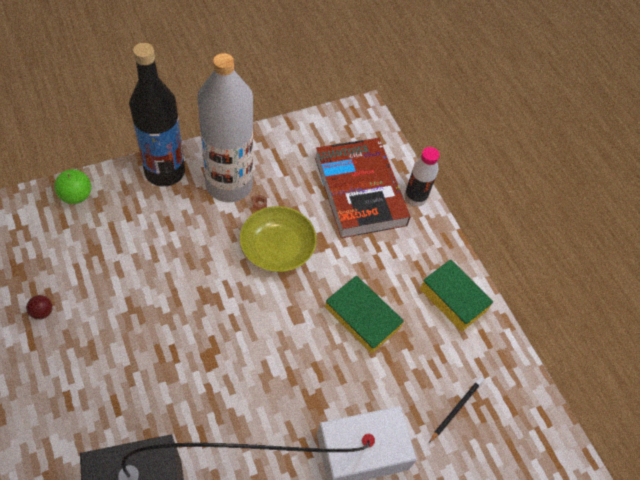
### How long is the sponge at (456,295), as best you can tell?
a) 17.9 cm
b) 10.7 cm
b)

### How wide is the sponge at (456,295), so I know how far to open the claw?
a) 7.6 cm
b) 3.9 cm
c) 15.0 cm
a)

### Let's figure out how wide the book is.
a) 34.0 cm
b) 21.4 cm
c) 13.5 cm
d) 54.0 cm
c)

